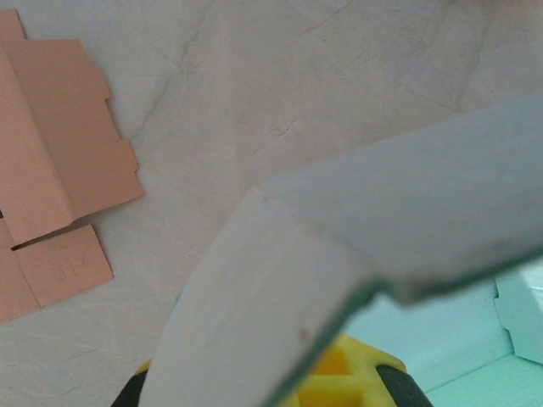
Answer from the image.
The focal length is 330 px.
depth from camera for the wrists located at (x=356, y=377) Estimated at 5.9 centimeters.
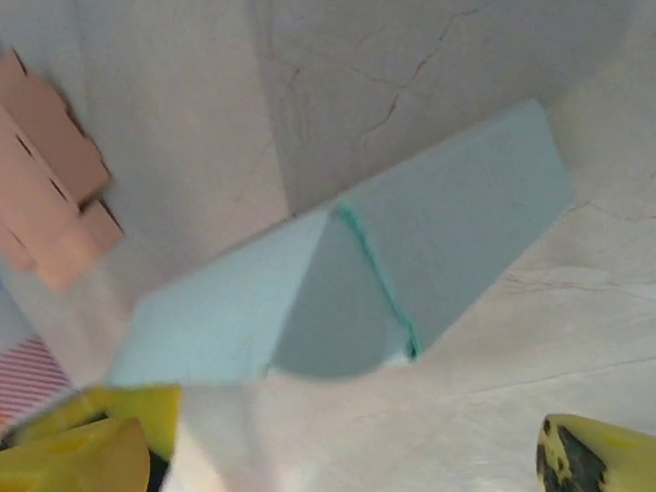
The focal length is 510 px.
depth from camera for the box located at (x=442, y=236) Estimated at 13.0 centimeters.
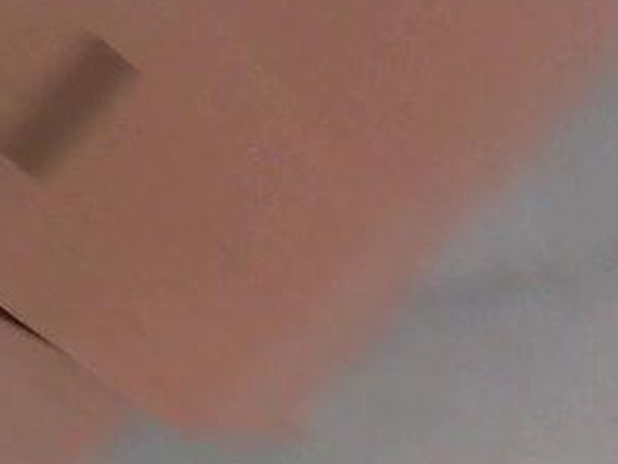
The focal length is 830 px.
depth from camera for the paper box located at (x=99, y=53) Estimated at 11.6 centimeters.
